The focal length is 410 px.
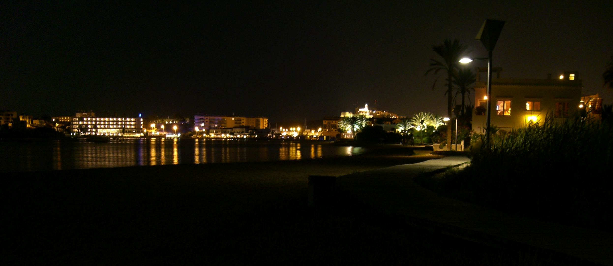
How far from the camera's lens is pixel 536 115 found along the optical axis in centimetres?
3152

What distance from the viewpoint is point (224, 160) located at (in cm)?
2961

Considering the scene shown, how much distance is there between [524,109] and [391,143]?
1320 inches

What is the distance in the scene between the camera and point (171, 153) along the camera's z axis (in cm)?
4062

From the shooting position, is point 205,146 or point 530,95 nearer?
point 530,95

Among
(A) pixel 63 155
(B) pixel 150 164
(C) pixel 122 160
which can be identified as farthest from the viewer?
(A) pixel 63 155

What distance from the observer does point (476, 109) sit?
34094mm

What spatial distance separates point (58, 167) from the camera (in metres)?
23.6

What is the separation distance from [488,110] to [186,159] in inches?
947

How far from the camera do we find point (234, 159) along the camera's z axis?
30.9 metres

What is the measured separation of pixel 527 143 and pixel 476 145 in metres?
2.55

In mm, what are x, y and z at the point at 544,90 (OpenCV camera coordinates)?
(18509, -3279, 32219)

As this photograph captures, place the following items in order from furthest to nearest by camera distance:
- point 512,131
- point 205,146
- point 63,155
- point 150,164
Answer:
point 205,146 → point 63,155 → point 150,164 → point 512,131

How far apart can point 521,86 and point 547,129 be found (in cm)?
2685

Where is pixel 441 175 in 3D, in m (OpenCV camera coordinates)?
(4.40, 1.37, 13.49)

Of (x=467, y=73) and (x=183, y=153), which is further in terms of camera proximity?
(x=467, y=73)

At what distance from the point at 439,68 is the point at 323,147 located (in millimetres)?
26346

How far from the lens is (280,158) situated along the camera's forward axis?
104ft

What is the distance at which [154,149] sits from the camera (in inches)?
1975

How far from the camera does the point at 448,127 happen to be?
31.0 meters

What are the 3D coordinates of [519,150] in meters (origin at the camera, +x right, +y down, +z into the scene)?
(4.40, 0.36, 8.55)

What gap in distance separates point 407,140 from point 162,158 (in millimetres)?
40330
